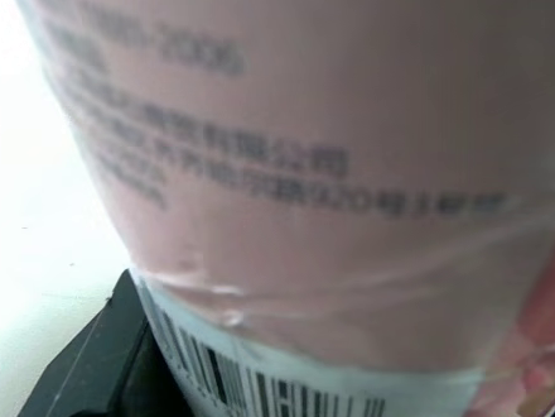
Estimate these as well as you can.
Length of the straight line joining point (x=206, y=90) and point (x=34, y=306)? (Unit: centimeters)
8.4
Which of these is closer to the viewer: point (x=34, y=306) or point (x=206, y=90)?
point (x=206, y=90)
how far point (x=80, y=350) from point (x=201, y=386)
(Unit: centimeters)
1.7
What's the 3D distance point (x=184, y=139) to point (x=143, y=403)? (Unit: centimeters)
3.7
